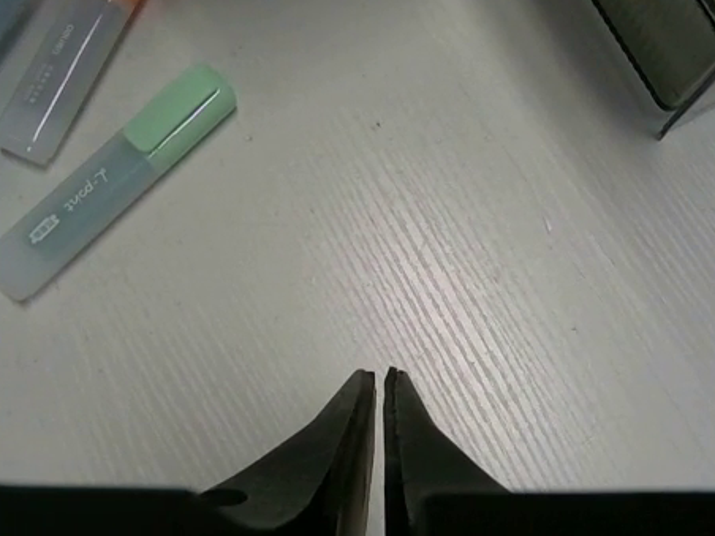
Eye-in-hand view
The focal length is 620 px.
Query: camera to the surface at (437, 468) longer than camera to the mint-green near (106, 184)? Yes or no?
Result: no
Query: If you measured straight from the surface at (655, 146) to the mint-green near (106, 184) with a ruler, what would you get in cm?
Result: 22.6 cm
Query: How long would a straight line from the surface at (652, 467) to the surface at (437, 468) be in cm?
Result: 18.2 cm
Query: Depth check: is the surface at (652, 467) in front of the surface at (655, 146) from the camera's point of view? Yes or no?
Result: yes
